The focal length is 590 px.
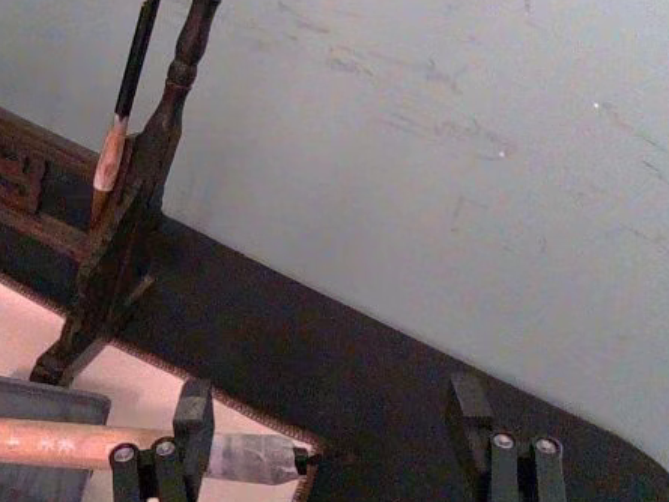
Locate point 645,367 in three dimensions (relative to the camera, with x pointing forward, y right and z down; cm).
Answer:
(43.5, 22.0, 8.2)

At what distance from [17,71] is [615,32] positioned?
436mm

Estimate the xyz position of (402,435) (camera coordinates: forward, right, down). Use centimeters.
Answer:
(36.6, 4.0, 11.0)

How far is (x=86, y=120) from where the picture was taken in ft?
1.500

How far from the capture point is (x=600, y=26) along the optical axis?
35.2 centimetres

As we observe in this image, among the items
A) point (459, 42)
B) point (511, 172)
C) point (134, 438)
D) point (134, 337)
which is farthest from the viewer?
point (511, 172)

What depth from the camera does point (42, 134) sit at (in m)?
0.281

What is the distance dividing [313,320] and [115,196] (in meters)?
0.193

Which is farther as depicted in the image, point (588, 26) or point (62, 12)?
point (62, 12)

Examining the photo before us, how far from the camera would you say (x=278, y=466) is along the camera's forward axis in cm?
18.6

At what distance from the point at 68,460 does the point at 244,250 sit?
29.7 centimetres

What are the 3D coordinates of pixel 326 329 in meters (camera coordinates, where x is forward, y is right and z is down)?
(0.426, -0.006, 0.056)

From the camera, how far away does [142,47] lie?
241mm

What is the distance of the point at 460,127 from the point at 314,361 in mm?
183

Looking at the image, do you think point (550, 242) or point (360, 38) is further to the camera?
point (550, 242)

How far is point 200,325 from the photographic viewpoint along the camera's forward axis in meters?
0.377

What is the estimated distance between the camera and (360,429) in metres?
0.356

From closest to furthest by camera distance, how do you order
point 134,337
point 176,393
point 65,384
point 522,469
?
point 522,469 < point 65,384 < point 176,393 < point 134,337

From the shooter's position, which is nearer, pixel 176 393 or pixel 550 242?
pixel 176 393

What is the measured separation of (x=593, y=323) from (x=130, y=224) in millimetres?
325

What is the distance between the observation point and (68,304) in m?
0.337

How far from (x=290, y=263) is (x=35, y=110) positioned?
24.5cm

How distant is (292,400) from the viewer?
1.162 feet
